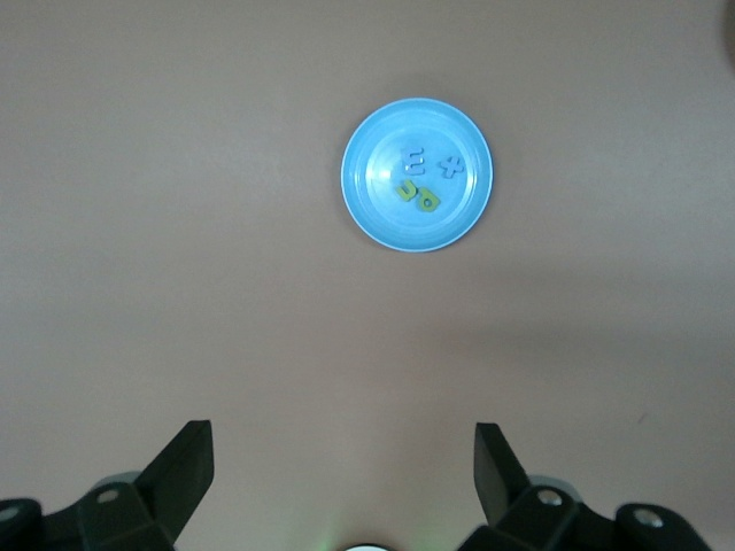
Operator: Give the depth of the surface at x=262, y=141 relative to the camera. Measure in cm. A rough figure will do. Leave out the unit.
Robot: 62
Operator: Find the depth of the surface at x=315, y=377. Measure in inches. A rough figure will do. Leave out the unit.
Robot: 26
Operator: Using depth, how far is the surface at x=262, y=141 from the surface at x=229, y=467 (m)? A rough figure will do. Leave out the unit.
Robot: 0.50
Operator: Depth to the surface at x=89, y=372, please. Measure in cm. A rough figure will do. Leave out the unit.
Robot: 70
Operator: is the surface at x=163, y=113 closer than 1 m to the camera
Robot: Yes.
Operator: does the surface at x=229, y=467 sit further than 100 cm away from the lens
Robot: No.
